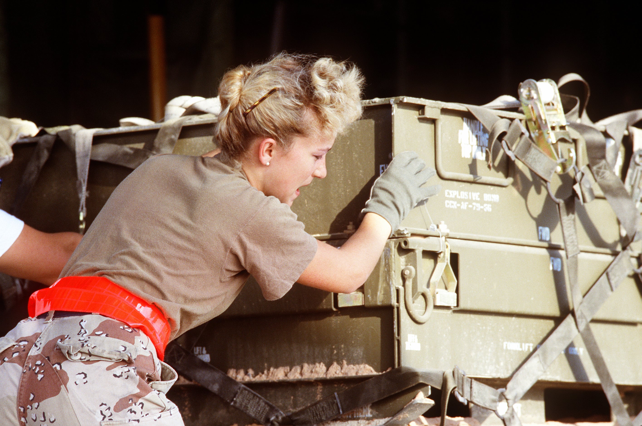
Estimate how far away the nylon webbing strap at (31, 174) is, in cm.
544.1
